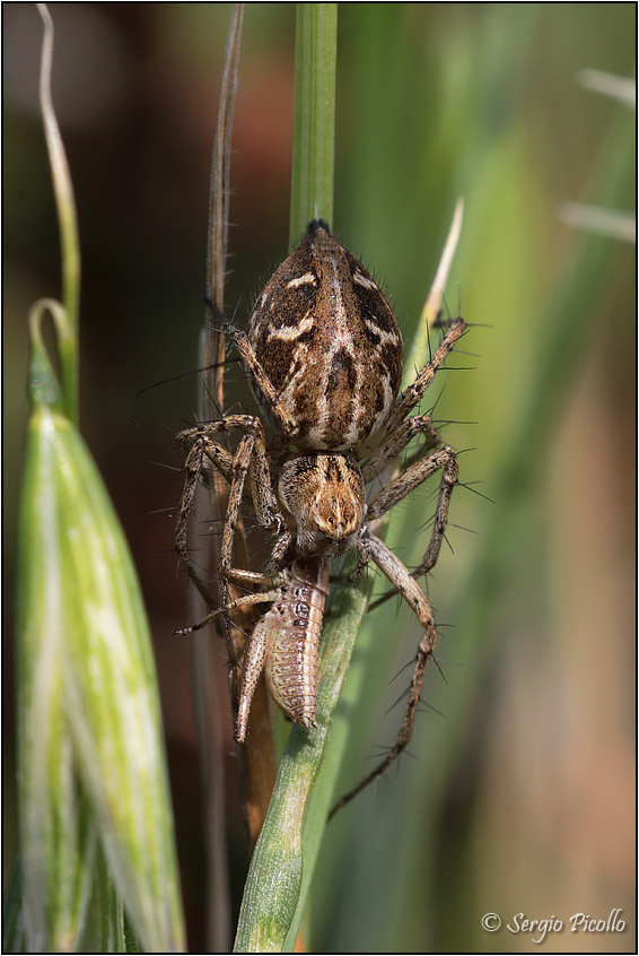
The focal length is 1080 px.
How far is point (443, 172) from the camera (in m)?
0.040
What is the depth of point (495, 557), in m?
0.038
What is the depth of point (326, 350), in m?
0.030
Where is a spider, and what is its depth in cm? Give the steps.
Location: (318, 468)
Edges: (327, 228), (341, 802)
Size in the image = sqrt((341 - 327)^2 + (802 - 228)^2) = 574 px
Actual size ≈ 1.6 cm
Distance from the camera = focal length * actual size / size in the image = 1080 * 1.6 / 574 = 3.0 cm
